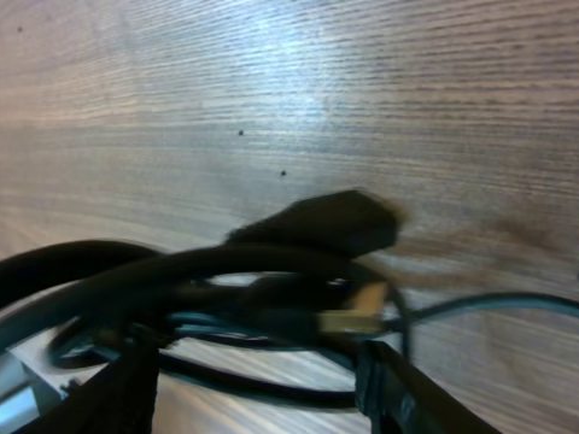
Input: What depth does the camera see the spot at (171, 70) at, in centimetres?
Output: Approx. 24.3 cm.
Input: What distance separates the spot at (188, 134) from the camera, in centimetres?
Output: Approx. 25.1 cm.
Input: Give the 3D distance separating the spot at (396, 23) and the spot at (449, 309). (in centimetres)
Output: Approx. 12.9 cm.
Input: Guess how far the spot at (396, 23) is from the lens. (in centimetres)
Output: Approx. 16.4 cm.
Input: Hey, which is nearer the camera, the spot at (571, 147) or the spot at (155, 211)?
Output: The spot at (571, 147).
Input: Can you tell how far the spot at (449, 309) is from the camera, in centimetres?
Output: Approx. 18.7 cm.
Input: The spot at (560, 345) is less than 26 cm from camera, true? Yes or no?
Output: Yes.
